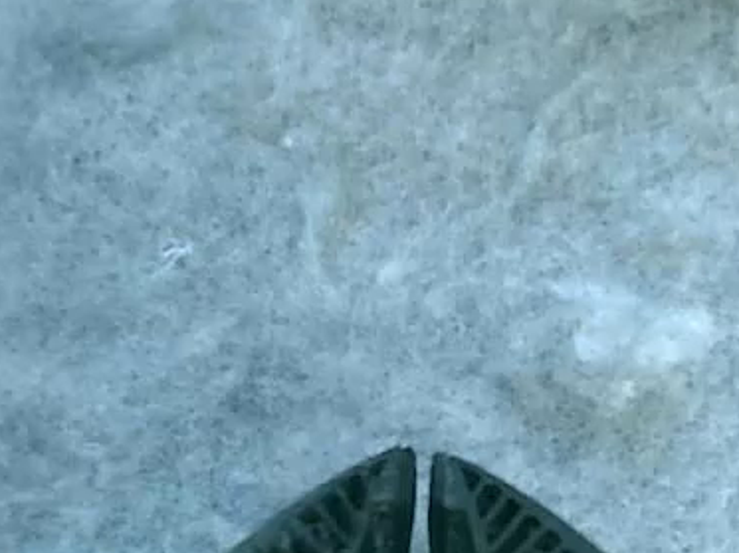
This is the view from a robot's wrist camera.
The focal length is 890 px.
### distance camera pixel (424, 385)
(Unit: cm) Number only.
13.9

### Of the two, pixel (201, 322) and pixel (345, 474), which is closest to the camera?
pixel (345, 474)

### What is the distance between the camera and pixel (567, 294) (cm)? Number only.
13.8

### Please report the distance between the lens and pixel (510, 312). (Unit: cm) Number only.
13.9

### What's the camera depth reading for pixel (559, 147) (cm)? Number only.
14.2

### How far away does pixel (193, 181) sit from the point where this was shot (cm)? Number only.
15.3

